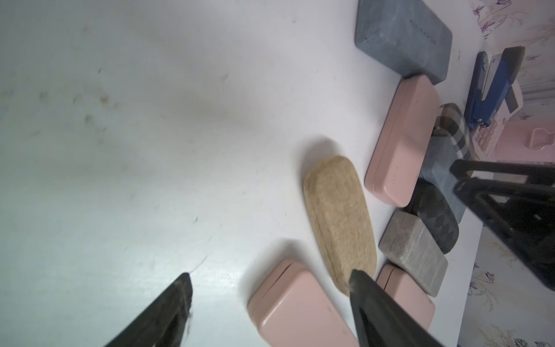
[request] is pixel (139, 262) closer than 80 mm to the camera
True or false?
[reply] false
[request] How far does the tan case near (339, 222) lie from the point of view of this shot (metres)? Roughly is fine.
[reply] 0.20 m
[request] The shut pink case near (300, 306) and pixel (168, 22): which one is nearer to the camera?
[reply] pixel (168, 22)
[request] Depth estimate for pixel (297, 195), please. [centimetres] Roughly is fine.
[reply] 21 cm
